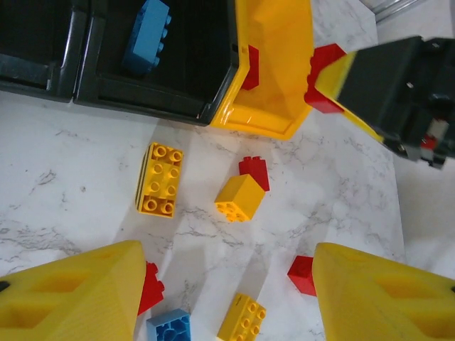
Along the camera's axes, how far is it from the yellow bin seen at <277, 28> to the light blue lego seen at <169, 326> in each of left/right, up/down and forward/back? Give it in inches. 4.5 inches to the left, 12.5 inches down, 4.9 inches back
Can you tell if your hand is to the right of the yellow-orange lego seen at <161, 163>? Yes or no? yes
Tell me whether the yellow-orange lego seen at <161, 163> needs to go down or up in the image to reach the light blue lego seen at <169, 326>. down
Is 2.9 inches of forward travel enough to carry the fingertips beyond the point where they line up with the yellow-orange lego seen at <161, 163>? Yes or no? no
